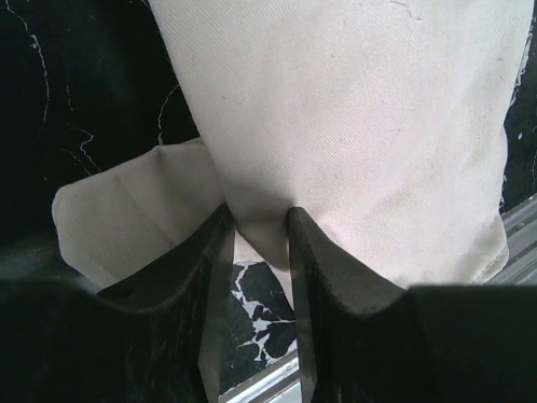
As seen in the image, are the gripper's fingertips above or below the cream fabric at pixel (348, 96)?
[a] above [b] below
b
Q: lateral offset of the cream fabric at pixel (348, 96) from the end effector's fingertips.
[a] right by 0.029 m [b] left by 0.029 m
a
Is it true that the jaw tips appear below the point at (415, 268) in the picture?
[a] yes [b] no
b
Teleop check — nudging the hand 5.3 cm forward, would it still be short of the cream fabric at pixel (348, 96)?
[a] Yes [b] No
b
